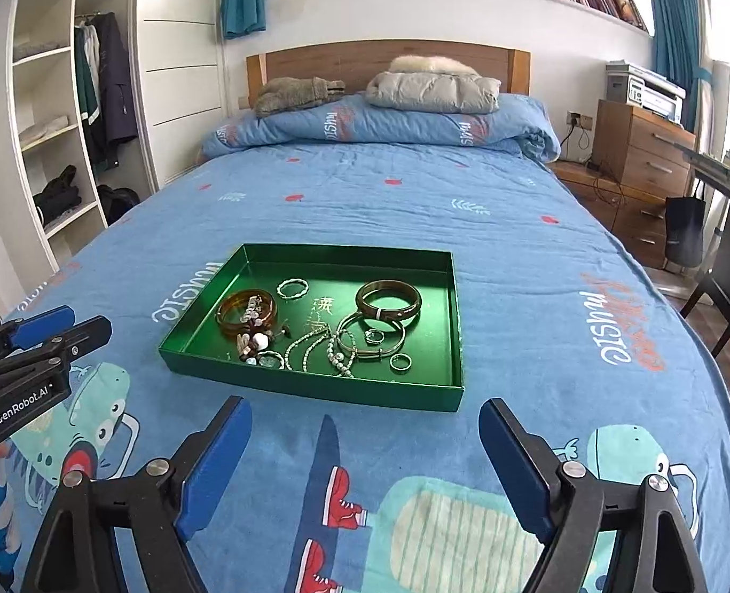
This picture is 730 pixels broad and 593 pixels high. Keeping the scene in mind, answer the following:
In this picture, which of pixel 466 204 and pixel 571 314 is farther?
pixel 466 204

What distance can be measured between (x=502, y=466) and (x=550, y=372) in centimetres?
25.4

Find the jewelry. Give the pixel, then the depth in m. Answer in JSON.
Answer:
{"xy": [326, 328], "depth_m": 0.353}

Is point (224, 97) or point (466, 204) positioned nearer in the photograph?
point (466, 204)

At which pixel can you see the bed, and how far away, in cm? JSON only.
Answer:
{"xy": [544, 245], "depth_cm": 51.9}

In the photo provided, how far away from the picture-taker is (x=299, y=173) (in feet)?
2.945

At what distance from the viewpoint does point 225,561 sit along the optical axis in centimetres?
16.5

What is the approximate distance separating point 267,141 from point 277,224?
93.6 cm

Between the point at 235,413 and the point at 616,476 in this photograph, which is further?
the point at 616,476

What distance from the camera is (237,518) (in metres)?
0.194

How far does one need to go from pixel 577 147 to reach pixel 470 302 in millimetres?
1737

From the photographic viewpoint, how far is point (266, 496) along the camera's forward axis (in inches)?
8.28

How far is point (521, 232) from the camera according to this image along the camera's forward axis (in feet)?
1.844

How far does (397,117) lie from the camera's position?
3.861 ft

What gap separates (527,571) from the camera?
0.487 ft

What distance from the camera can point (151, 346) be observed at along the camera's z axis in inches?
13.39

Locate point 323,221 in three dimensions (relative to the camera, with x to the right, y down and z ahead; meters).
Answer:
(-0.076, -0.140, 0.597)

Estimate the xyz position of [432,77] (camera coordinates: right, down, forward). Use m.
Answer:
(0.274, -0.905, 1.115)

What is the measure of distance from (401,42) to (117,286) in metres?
1.692

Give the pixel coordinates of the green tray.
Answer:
[452,320]
